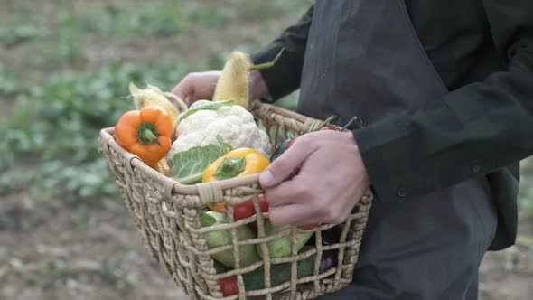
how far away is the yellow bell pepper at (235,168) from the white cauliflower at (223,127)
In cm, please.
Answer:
Just about 17 centimetres.
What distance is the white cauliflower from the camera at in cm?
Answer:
Approximately 140 centimetres.
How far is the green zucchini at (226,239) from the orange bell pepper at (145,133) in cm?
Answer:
Just about 24 centimetres.
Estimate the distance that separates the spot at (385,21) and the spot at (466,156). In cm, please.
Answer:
My estimate is 22 centimetres.
